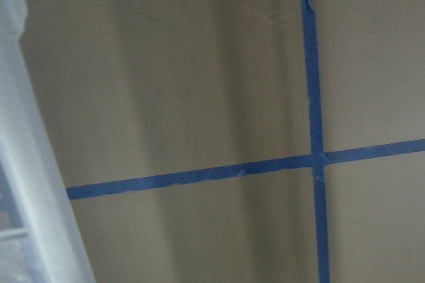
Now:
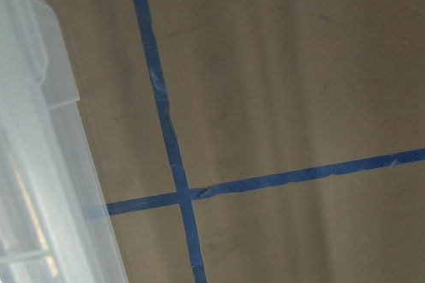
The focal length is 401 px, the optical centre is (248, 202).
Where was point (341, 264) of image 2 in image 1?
[193, 276]
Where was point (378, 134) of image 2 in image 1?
[221, 143]
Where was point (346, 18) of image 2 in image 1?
[174, 19]
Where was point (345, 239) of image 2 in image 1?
[195, 250]
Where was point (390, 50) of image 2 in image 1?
[226, 55]
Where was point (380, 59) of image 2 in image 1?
[217, 65]
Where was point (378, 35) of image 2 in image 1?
[212, 39]
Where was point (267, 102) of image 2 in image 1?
[95, 106]
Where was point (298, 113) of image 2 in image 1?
[131, 119]
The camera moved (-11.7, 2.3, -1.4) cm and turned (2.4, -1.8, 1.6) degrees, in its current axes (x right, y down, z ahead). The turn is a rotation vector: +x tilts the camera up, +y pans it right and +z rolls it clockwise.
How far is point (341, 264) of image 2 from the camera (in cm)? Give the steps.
Same point in image 1: (193, 276)
Lens distortion: small
Corrected for the turn = (193, 276) rotated by (-2.4, 1.8, -1.6) degrees = (208, 295)
Parallax in x = 208 - 341 = -133 px
Pixels from centre = 208 - 248 = -40 px
Depth = (focal length * move right - pixels from centre * move ahead) / parallax = (401 * (-11.7) - (-40) * (-1.4)) / (-133) = (-4691.7 - 56) / (-133) = -4747.7 / (-133) = 35.7 cm
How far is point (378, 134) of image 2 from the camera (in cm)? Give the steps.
Same point in image 1: (221, 143)
Lens distortion: small
Corrected for the turn = (221, 143) rotated by (-2.4, 1.8, -1.6) degrees = (232, 161)
Parallax in x = 232 - 378 = -146 px
Pixels from centre = 232 - 248 = -16 px
Depth = (focal length * move right - pixels from centre * move ahead) / parallax = (401 * (-11.7) - (-16) * (-1.4)) / (-146) = (-4691.7 - 22.4) / (-146) = -4714.1 / (-146) = 32.3 cm
